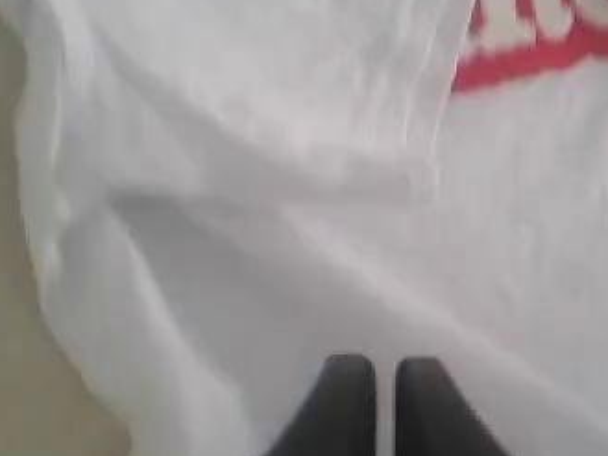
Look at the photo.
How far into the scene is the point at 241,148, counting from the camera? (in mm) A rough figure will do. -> 288 millimeters
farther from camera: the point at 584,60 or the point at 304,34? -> The point at 584,60
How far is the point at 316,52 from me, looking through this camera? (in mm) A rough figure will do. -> 305 millimeters
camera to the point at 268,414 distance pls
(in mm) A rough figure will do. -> 296 millimeters
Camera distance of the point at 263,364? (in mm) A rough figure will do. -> 297 millimeters
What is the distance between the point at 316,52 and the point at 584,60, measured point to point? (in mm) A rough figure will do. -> 119 millimeters
